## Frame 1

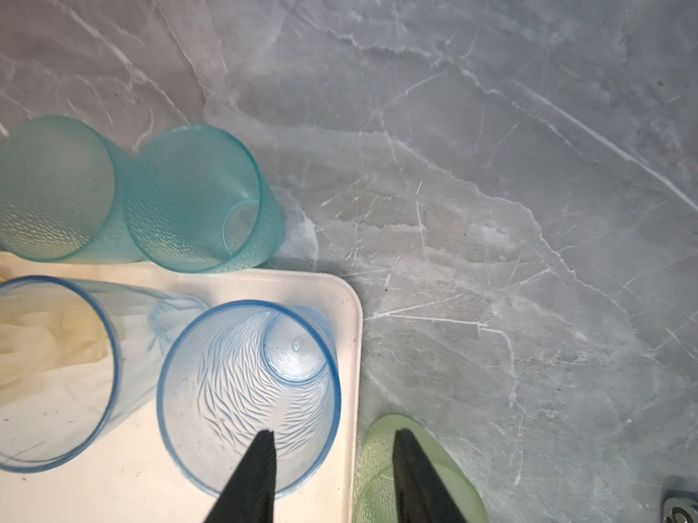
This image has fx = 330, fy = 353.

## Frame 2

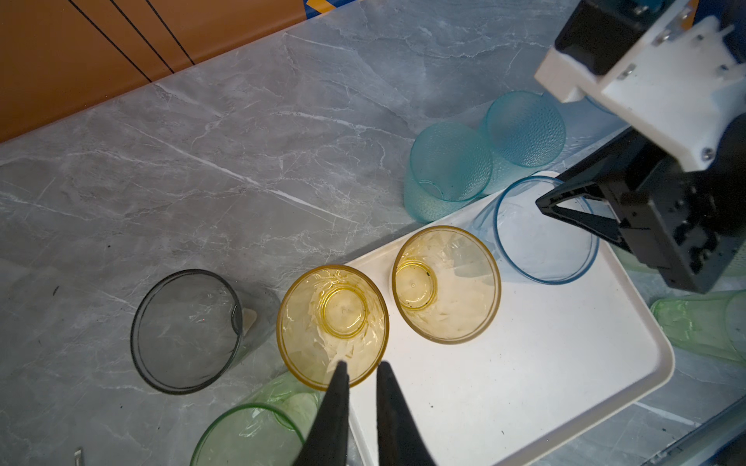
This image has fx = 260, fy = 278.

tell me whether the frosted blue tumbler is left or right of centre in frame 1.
Left
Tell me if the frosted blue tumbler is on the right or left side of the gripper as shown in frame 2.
Right
